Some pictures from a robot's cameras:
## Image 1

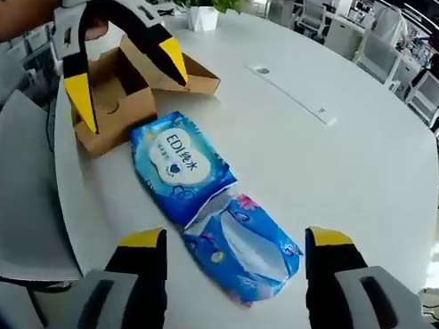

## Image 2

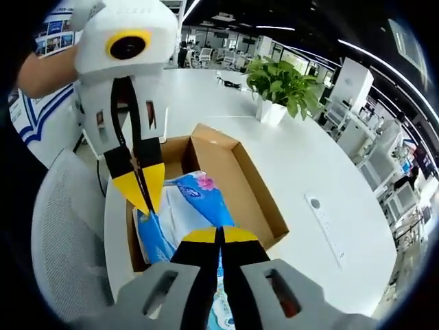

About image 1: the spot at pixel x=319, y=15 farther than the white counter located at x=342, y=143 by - 1.623 meters.
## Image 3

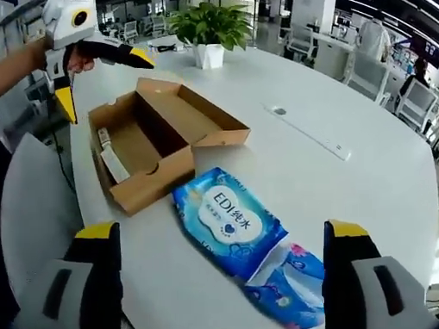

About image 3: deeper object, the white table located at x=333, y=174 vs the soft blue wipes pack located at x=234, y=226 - The white table.
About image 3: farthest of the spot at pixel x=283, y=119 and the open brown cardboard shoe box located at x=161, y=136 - The spot at pixel x=283, y=119.
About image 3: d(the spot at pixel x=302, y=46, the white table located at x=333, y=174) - 3.135 meters.
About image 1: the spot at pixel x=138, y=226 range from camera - 0.253 meters.
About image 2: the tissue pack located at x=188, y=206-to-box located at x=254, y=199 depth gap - 0.214 meters.
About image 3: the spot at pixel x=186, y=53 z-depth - 0.964 meters.
